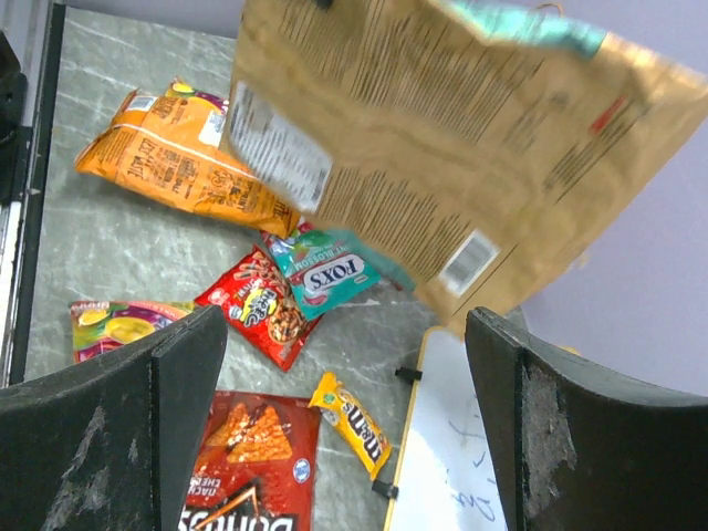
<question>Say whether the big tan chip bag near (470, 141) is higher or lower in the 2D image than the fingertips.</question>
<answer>higher</answer>
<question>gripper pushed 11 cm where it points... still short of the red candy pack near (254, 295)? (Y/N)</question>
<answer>Y</answer>
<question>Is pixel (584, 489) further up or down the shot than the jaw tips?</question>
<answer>down</answer>
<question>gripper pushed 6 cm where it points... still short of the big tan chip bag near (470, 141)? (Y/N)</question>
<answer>Y</answer>
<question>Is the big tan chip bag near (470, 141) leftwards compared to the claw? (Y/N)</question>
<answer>N</answer>
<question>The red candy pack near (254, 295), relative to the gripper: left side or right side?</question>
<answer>left</answer>
